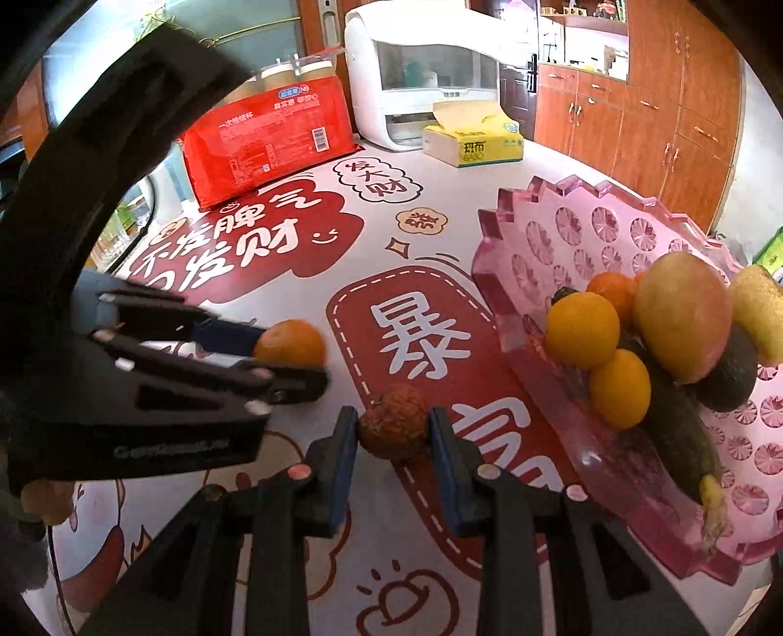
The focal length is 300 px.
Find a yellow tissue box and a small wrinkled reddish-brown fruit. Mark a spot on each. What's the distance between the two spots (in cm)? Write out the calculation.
Yellow tissue box: pixel (472, 145), depth ≈ 34.2 cm
Small wrinkled reddish-brown fruit: pixel (394, 427), depth ≈ 10.6 cm
Gap in the image plane ≈ 31.9 cm
Depth gap = 34.2 − 10.6 = 23.6 cm
Total distance = √(gap in the image plane² + depth gap²) = √(31.9² + 23.6²) = 39.7 cm
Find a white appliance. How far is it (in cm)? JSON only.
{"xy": [426, 83], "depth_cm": 34.4}
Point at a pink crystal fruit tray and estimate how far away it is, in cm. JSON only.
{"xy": [529, 230], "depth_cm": 15.6}
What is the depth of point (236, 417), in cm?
7.6
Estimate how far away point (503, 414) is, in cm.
14.1
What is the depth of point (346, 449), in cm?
9.5
